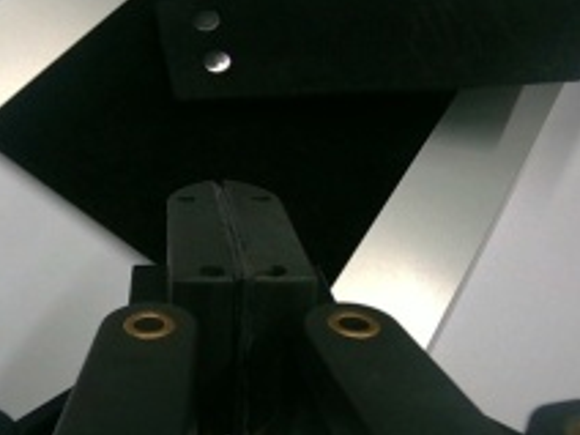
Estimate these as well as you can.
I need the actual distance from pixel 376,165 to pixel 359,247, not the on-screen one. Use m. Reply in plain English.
The vector from pixel 376,165 to pixel 359,247 has a length of 0.030 metres.
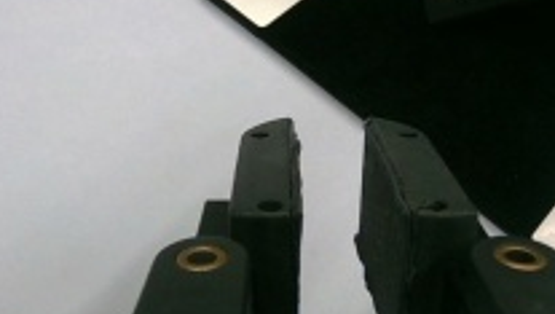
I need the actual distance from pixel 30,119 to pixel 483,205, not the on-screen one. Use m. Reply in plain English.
The vector from pixel 30,119 to pixel 483,205 has a length of 0.134 metres.
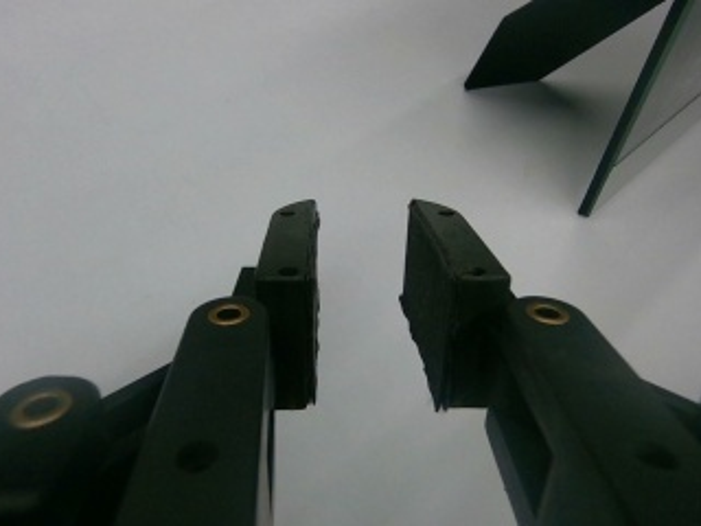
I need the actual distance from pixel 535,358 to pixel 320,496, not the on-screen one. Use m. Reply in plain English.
The vector from pixel 535,358 to pixel 320,496 has a length of 0.108 metres.
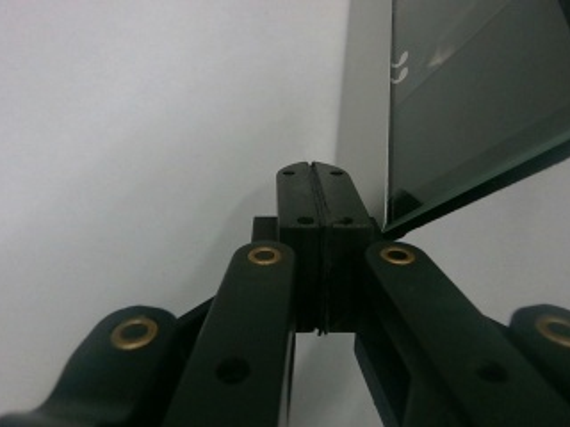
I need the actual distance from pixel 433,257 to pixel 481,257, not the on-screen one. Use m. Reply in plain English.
The vector from pixel 433,257 to pixel 481,257 has a length of 0.016 metres.
